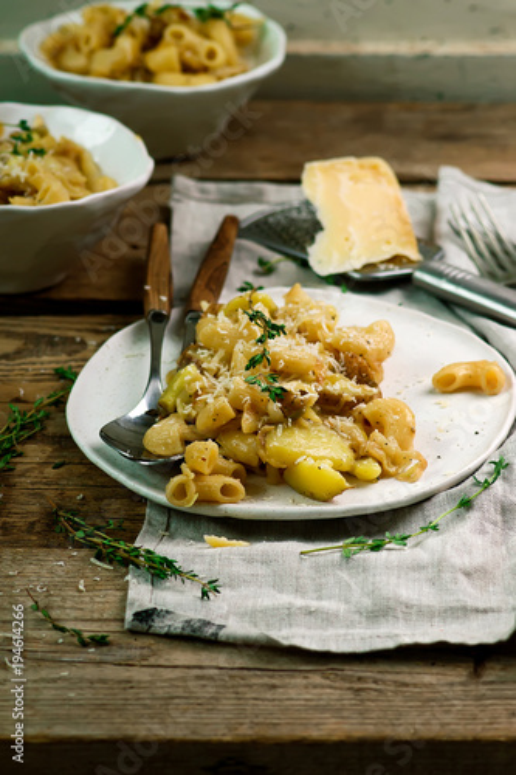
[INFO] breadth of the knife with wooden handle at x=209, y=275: 0.018 m
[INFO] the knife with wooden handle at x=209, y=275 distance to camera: 0.890 m
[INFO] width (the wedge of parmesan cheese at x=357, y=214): 0.071 m
